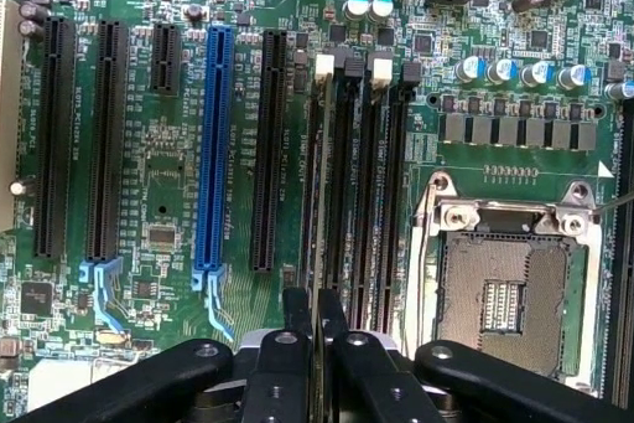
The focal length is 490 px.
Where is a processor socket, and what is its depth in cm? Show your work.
Pixel: (503, 297)
Opposite edges: (406, 274), (598, 286)
Apparent size = √((598 − 406)² + (286 − 274)²) = 192 px
True size ≈ 7.7 cm
Distance from the camera = focal length × true size / apparent size = 490 × 7.7 / 192 = 19.7 cm
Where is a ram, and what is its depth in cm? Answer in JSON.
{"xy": [311, 236], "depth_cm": 18.9}
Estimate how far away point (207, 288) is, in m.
0.18
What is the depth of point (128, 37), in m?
0.19
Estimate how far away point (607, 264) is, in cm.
19.2
